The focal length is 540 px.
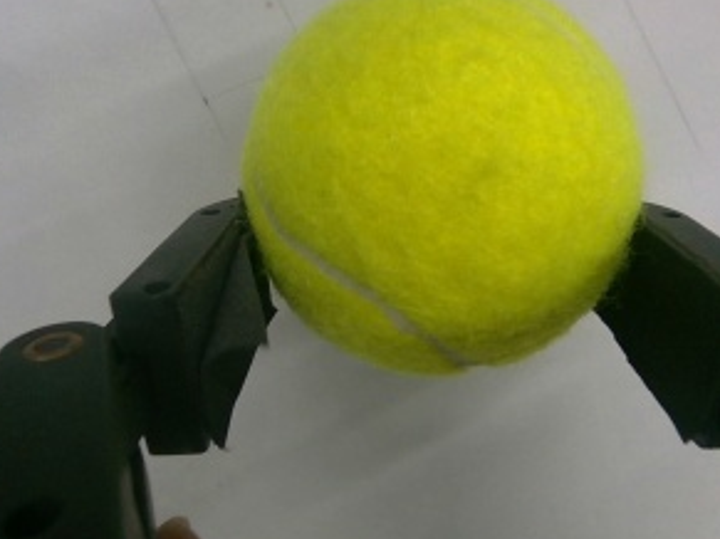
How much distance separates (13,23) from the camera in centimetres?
14.6

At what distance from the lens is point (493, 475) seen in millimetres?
149

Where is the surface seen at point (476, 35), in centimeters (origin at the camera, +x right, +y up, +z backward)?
(1.4, 2.8, -6.4)

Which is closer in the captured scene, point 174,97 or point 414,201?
point 414,201

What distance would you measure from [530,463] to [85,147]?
0.148 m

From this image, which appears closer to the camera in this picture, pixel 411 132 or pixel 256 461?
pixel 411 132

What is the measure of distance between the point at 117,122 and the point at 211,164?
26 millimetres

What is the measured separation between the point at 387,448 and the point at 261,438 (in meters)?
0.034

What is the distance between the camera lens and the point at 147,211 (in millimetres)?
147

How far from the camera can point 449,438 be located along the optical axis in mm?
148

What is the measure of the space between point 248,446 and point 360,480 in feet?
0.104

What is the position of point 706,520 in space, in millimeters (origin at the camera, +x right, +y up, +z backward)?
(103, -75, -150)

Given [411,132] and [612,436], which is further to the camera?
[612,436]

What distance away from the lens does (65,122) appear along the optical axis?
14.6 centimetres

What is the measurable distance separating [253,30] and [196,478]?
0.397ft

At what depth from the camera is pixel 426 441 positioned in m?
0.148

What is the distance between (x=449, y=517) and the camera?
14.8cm

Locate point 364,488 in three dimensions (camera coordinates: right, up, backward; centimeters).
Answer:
(0.2, -6.0, -14.8)

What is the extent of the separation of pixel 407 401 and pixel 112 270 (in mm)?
86

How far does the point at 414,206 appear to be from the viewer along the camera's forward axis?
0.064m

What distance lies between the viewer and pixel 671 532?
0.150 metres
